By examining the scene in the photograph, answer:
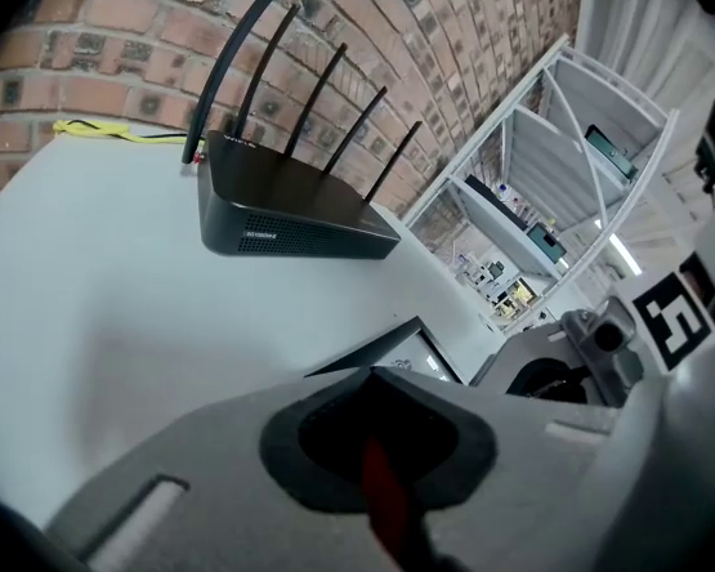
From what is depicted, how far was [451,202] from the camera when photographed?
1.019 meters

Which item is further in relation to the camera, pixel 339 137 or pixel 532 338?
pixel 339 137

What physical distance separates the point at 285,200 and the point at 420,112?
546mm

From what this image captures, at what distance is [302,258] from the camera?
187 mm

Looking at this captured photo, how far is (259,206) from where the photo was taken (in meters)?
0.120

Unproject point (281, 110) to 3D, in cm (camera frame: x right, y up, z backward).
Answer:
(-14.4, 31.7, -26.6)

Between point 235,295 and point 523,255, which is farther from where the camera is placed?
point 523,255

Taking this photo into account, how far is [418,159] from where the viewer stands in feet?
1.879

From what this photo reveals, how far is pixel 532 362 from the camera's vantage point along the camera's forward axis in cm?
9.2

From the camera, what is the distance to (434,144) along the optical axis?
552 millimetres

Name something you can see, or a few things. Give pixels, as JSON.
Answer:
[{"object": "brick wall", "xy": [115, 53]}]

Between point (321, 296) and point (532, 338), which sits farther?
point (321, 296)

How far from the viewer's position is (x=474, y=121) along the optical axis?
0.536 meters

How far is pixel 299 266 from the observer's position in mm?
178

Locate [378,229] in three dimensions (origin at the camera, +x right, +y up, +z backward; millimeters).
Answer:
(27, 74, -249)

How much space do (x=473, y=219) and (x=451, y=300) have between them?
103.8 cm

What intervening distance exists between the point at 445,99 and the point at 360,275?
2.036ft

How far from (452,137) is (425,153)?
14.8cm
